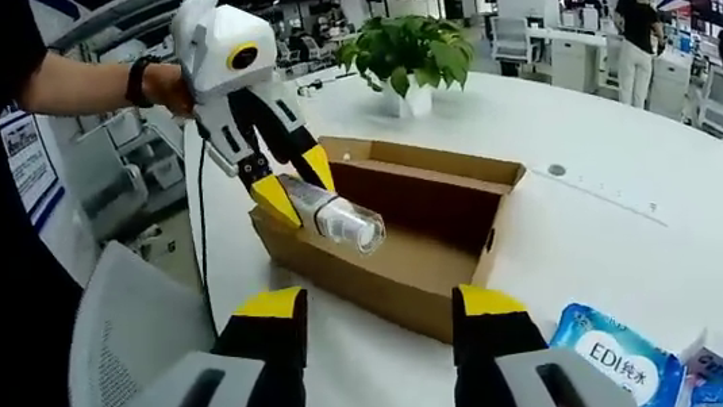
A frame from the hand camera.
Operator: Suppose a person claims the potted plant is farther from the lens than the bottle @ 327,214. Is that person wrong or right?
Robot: right
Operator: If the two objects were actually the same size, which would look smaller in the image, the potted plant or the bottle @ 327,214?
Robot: the potted plant
